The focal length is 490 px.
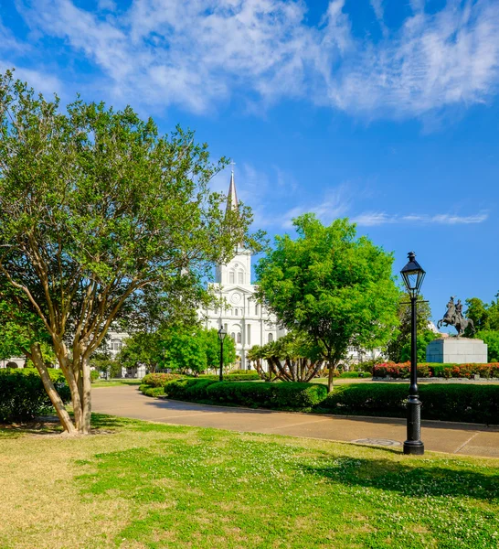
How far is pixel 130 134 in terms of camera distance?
13.0 metres

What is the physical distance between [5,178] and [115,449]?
22.9 ft

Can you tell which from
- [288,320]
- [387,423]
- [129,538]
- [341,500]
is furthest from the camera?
[288,320]

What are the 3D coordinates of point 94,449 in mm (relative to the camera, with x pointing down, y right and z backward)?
(4049, -3584, -11305)

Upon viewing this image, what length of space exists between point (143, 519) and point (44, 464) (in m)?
4.34

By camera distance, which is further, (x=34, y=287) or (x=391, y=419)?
(x=391, y=419)

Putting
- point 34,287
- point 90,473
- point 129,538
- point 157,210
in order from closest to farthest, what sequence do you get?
point 129,538 < point 90,473 < point 157,210 < point 34,287

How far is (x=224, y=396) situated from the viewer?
83.0 feet

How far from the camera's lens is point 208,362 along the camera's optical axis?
226 ft

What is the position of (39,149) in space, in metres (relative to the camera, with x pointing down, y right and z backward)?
(-3.02, -5.08, -11.84)

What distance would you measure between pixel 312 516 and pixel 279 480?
1.88 meters

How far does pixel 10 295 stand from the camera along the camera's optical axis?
13.6 meters

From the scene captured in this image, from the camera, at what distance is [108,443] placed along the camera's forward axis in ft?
40.1

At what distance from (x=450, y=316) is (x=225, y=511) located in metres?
36.2

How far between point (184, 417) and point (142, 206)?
406 inches

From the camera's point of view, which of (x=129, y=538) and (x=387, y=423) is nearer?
(x=129, y=538)

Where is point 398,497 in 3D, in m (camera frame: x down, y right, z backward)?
(3.28, 2.19, -7.20)

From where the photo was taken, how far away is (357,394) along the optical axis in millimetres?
19406

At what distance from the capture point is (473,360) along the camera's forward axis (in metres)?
36.3

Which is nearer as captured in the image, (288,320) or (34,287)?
(34,287)

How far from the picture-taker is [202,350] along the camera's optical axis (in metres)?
58.6

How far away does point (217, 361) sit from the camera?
6788 centimetres

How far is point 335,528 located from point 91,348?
9679mm
